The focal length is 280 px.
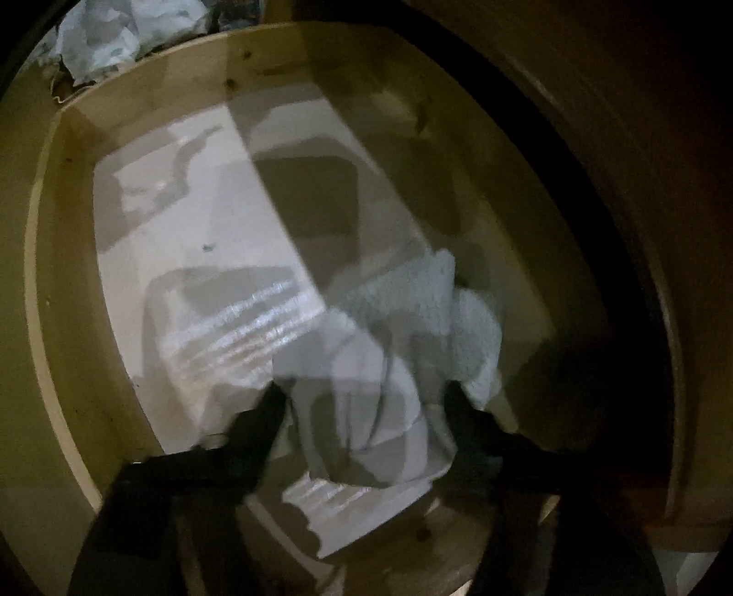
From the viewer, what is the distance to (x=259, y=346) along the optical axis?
137 mm

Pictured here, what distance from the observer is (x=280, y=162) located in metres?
0.163

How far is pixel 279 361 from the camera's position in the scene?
0.137 metres

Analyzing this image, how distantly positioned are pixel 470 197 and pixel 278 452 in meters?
0.219

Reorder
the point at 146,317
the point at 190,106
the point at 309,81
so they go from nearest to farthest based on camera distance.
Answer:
1. the point at 146,317
2. the point at 190,106
3. the point at 309,81

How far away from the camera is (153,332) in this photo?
0.121 m

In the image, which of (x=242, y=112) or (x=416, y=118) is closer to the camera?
(x=242, y=112)

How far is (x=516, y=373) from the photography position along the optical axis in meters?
0.177

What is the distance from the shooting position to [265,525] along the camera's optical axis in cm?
11.4

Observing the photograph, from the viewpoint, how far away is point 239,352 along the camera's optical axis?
0.134 m

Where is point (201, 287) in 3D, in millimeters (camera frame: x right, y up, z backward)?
(-88, 13, -134)

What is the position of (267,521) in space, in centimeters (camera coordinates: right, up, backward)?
(-5.3, -11.3, -11.5)

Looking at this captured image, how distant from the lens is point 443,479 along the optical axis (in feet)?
0.476

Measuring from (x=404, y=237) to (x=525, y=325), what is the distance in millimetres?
112

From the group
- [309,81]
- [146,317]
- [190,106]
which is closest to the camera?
[146,317]

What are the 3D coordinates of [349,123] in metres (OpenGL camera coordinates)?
(-0.012, 0.148, -0.186)

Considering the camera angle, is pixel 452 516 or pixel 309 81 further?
pixel 309 81

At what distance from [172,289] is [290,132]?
0.444ft

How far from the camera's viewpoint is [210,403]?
0.123 metres

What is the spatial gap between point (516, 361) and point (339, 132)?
21.3cm

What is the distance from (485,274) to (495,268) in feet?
0.040

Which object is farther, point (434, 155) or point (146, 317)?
point (434, 155)

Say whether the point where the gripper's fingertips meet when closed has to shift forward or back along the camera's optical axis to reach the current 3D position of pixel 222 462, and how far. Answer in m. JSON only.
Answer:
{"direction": "back", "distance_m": 0.064}

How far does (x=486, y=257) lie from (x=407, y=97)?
6.20 inches

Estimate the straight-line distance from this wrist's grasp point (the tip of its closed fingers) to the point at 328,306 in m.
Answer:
0.050

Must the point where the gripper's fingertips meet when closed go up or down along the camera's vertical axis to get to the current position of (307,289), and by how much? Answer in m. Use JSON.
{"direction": "up", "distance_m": 0.049}

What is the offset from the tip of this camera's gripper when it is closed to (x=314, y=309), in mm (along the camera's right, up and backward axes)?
(-28, 37, -20)
